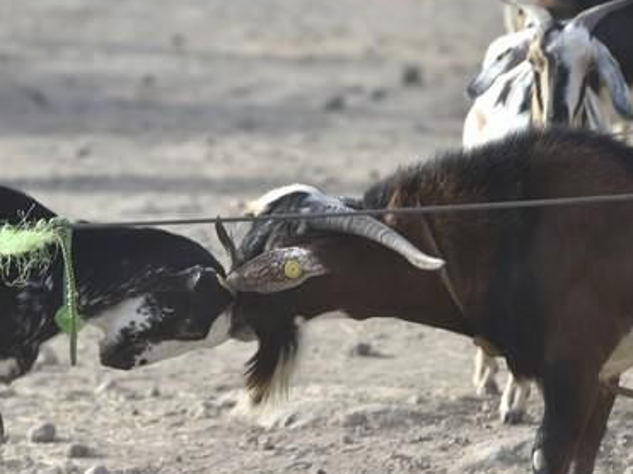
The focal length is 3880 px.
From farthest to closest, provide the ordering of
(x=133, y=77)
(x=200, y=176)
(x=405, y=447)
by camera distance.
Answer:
(x=133, y=77)
(x=200, y=176)
(x=405, y=447)

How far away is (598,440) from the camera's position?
38.7 feet

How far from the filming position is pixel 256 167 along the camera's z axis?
22766 millimetres

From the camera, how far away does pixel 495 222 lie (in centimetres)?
1097

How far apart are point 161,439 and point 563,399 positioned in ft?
10.9

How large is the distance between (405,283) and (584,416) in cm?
68

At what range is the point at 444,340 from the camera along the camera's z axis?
1672 cm

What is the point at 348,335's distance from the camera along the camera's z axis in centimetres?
1682

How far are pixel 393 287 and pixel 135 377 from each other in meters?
4.44

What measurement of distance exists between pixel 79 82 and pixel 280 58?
200 cm

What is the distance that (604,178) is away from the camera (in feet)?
36.3

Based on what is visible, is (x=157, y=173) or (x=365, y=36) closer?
(x=157, y=173)

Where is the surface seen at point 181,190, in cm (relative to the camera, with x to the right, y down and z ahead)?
(-75, -26, 2169)

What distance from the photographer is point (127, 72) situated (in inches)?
1133

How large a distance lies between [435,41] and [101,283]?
1910 cm

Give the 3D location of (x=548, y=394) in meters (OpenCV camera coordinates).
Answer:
(0.65, 0.44, 10.90)

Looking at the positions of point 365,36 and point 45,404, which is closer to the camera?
point 45,404

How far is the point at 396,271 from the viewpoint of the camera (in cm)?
1120

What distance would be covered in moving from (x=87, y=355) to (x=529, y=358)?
214 inches

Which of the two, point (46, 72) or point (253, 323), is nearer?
point (253, 323)

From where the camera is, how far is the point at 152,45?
30.6 metres

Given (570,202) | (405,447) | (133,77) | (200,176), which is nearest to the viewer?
(570,202)

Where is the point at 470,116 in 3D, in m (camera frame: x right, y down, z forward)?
(0.59, -0.47, 15.04)
